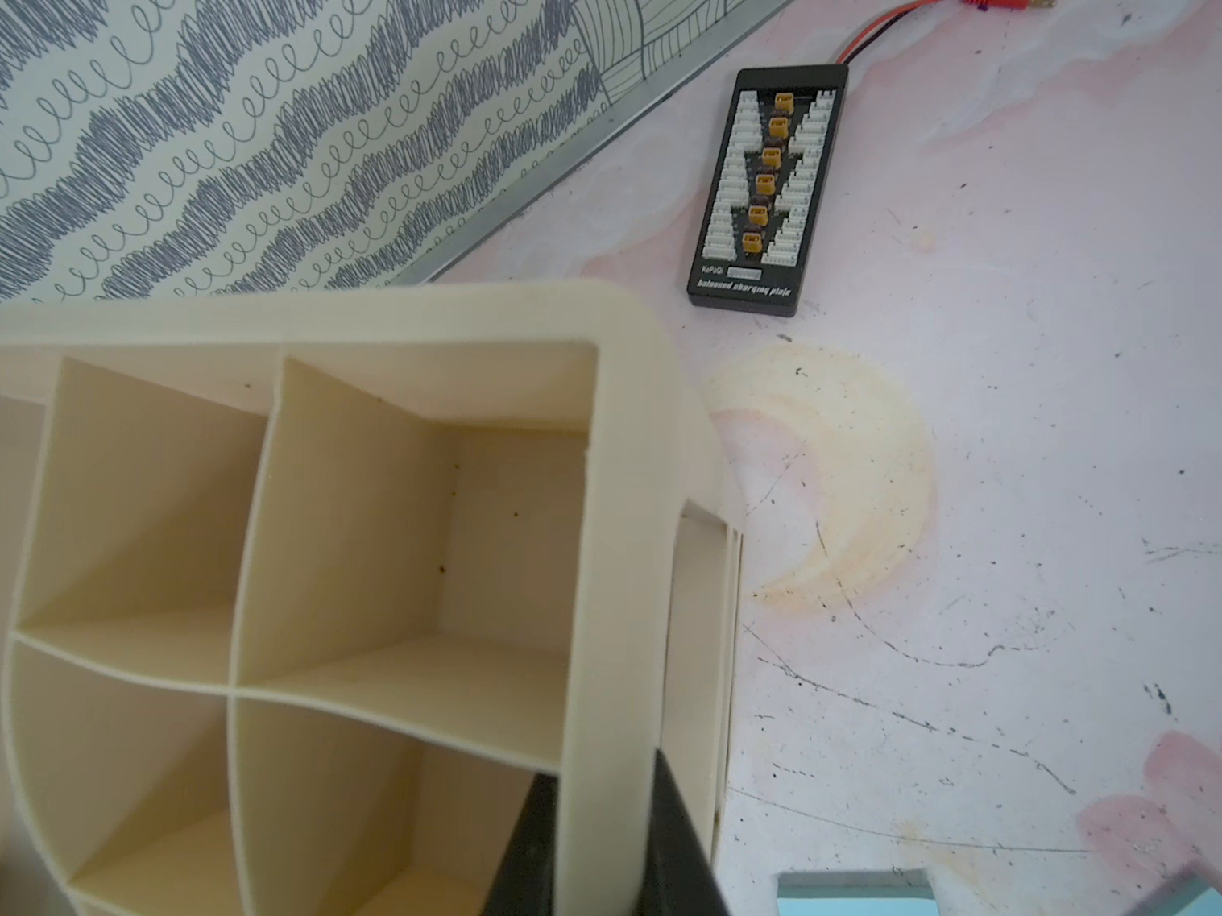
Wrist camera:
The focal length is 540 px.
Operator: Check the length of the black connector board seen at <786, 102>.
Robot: 5.8 in or so.
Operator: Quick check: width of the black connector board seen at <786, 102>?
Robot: Just about 2.7 in.
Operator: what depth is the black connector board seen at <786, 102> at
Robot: Its depth is about 13.2 in.
